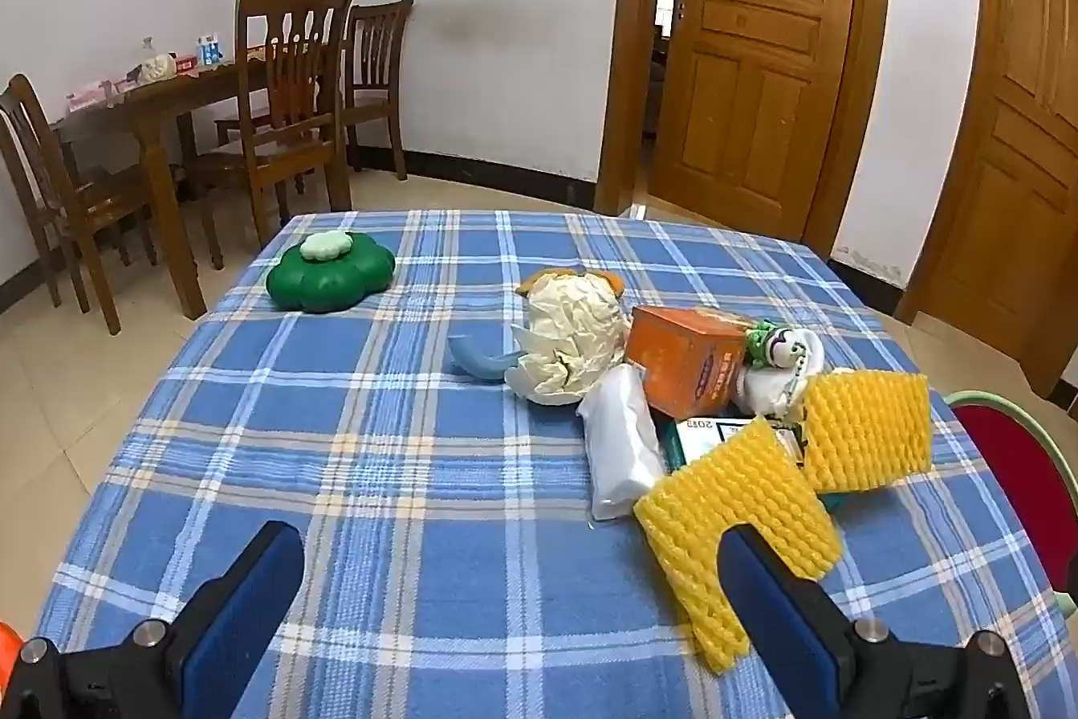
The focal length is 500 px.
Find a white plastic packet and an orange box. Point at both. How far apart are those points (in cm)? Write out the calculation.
White plastic packet: at (621, 450), depth ≈ 20.2 cm
Orange box: at (685, 357), depth ≈ 21.9 cm
Difference in the image plane ≈ 5.3 cm
Depth difference = 21.9 - 20.2 = 1.7 cm
Straight-line distance = √(difference in the image plane² + depth difference²) = √(5.3² + 1.7²) = 5.6 cm
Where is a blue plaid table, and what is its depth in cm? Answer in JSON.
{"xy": [400, 480], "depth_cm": 22.0}
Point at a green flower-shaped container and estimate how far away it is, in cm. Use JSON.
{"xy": [330, 271], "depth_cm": 31.7}
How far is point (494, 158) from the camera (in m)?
2.060
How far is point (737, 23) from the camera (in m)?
1.473
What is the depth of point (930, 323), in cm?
152.0
